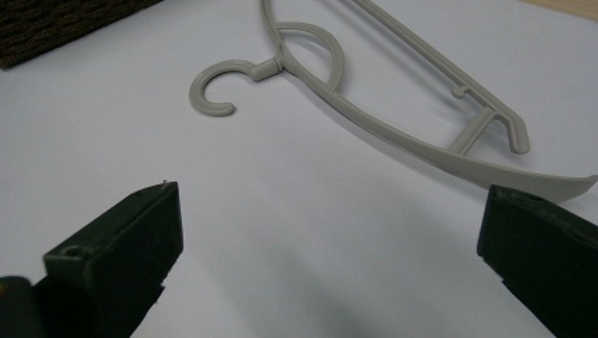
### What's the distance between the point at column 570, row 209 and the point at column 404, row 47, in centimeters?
approx. 18 cm

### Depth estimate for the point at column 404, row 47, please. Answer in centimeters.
approx. 29 cm

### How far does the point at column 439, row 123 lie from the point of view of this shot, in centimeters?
approx. 23 cm

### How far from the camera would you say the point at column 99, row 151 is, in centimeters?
approx. 24 cm

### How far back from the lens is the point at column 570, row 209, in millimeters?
approx. 183 mm

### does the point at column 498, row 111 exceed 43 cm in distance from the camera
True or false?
false

